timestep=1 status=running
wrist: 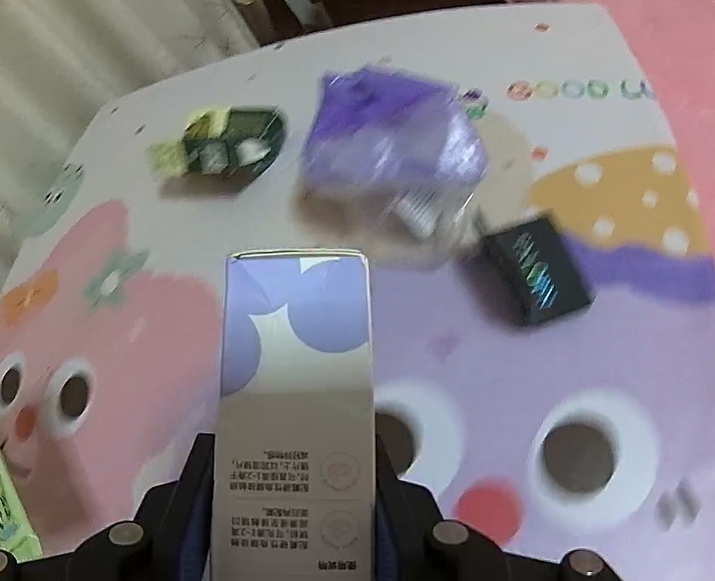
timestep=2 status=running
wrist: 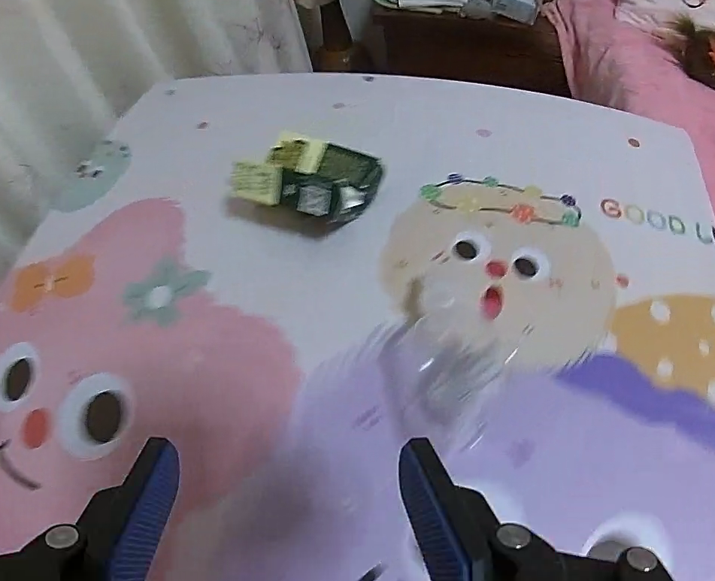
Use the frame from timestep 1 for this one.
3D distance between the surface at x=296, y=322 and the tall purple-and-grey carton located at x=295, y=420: 22 mm.
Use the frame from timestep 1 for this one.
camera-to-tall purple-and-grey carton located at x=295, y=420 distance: 94 mm.
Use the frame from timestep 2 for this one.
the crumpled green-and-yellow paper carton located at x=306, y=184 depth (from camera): 319 mm.
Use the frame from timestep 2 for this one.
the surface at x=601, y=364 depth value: 271 mm.
